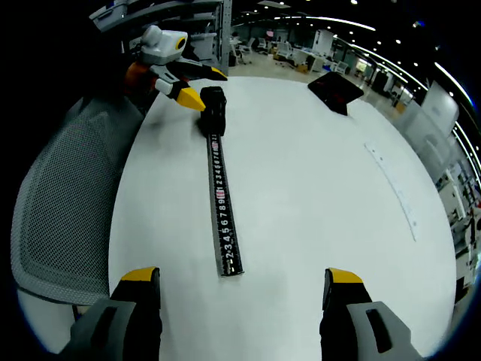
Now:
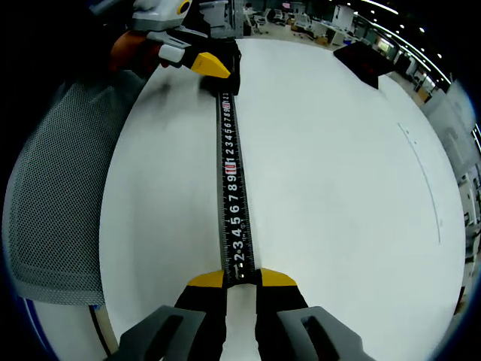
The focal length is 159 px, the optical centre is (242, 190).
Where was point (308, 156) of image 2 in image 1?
[279, 181]
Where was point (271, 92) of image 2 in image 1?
[251, 130]
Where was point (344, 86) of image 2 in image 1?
[315, 117]
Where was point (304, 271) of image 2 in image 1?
[280, 267]
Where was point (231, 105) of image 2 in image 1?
[219, 145]
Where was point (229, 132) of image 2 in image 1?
[218, 167]
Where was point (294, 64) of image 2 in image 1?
[271, 101]
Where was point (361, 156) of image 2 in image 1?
[325, 177]
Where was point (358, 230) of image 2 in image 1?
[324, 234]
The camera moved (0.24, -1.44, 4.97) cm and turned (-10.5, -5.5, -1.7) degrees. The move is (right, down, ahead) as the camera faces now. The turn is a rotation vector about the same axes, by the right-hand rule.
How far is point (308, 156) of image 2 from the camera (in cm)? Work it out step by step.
Match in image 1: (279, 181)
Lens distortion: too large to triangulate
Estimated depth ~ 16.2 cm
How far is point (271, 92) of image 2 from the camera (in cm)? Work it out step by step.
Match in image 1: (251, 130)
Lens distortion: too large to triangulate
Estimated depth ~ 20.1 cm
